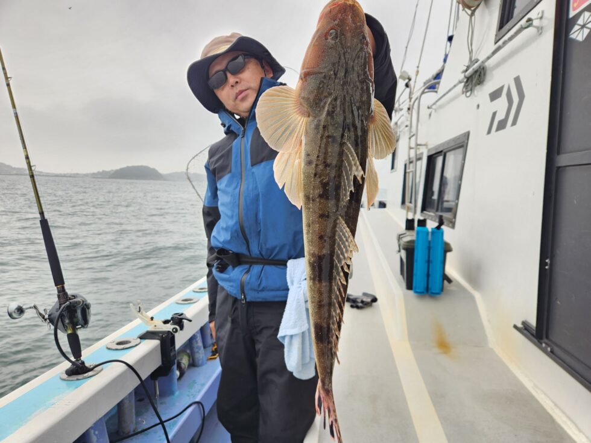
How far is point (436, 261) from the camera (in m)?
2.23
